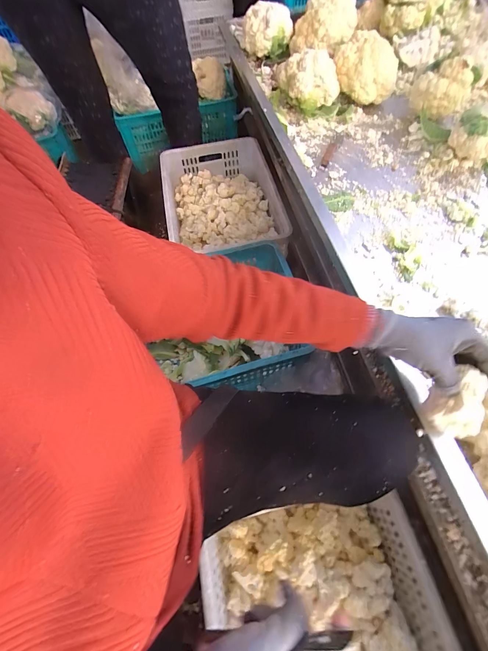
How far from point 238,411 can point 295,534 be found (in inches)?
12.77

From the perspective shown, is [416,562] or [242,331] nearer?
[242,331]

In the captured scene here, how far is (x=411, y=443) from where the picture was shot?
38.0 centimetres

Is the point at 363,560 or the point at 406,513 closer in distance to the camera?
the point at 406,513

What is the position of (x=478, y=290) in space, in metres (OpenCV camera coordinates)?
(0.476, -0.071, 0.581)

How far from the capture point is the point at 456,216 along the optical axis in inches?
26.19

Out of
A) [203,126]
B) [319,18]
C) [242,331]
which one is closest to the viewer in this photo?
[242,331]

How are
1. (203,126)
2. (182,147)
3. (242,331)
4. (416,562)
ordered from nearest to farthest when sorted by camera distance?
(242,331) < (416,562) < (182,147) < (203,126)

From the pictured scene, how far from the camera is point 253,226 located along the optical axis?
99.5cm

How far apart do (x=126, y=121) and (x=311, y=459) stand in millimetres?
1476

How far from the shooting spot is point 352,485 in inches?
15.09

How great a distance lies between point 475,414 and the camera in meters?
0.333

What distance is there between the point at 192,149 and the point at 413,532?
1.294 m

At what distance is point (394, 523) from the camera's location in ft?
1.687

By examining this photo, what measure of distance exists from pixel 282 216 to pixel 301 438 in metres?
0.753

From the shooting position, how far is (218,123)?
1.287 meters

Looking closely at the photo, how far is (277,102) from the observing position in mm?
926

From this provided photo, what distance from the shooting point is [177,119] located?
101.9 cm

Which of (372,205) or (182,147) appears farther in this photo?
(182,147)

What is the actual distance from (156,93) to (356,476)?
1190mm

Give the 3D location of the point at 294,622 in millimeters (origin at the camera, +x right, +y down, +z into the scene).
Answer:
(47, 276, 267)

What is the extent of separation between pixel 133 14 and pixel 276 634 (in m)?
1.128

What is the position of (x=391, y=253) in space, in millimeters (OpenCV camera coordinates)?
(328, -159, 636)
